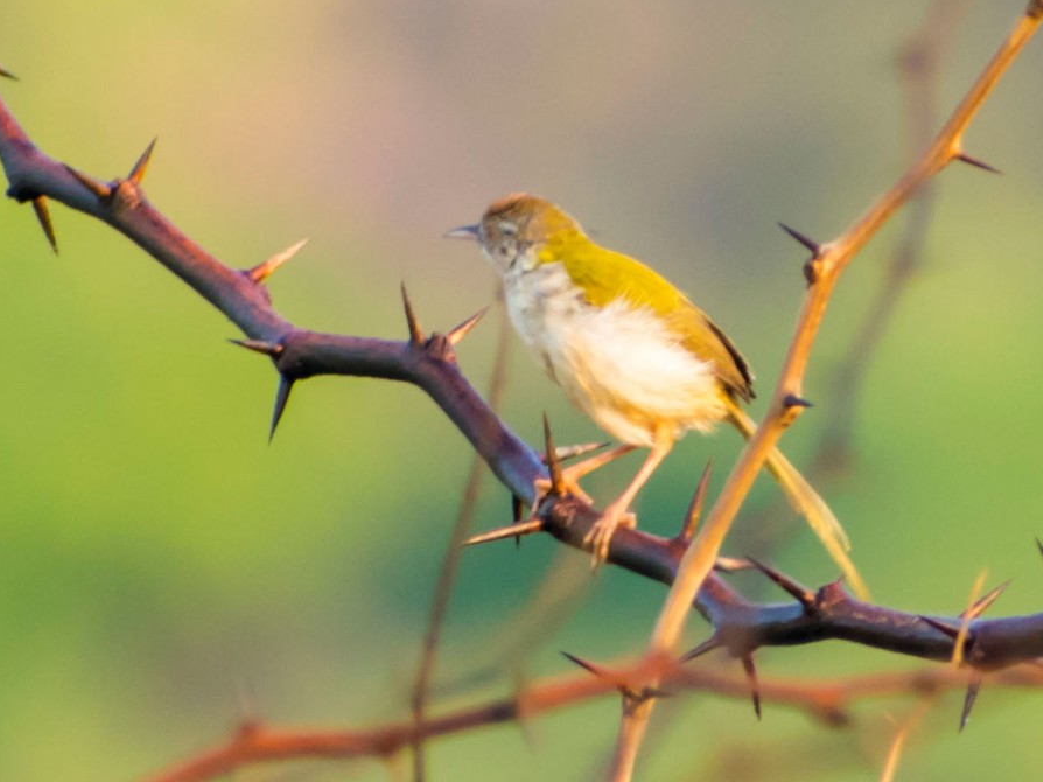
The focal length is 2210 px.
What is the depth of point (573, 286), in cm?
44.1
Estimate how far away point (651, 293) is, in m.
0.44
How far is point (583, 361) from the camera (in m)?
0.43
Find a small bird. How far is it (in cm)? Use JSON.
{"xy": [625, 350], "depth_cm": 42.7}
